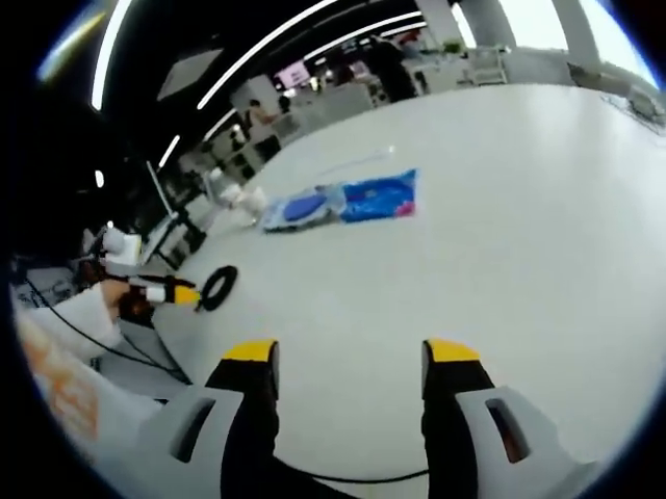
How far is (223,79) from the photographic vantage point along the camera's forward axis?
10.013ft

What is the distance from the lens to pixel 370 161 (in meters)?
0.486

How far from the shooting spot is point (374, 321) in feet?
0.712

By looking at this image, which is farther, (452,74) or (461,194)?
(452,74)

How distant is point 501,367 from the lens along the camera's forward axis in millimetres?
125

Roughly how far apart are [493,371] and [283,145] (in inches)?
124.44

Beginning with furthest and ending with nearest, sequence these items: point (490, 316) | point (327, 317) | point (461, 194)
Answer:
point (461, 194) → point (327, 317) → point (490, 316)

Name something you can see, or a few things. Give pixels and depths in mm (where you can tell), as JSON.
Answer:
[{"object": "cable", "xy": [216, 287]}, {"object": "blue bags", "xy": [343, 203], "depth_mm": 370}]

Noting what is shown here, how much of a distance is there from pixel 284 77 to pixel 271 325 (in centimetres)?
393.0

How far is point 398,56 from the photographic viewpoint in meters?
1.829

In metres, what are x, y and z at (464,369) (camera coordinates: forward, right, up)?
(0.070, 0.049, -0.052)

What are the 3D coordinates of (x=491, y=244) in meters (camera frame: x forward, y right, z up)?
(0.208, 0.165, -0.002)

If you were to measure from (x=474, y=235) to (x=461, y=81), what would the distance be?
3.149 m

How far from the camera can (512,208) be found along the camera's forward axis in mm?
222

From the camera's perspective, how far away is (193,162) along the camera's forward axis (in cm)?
395.6

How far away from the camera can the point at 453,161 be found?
34.7 cm

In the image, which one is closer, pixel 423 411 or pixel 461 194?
pixel 423 411

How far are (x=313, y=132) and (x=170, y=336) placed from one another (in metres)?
1.135
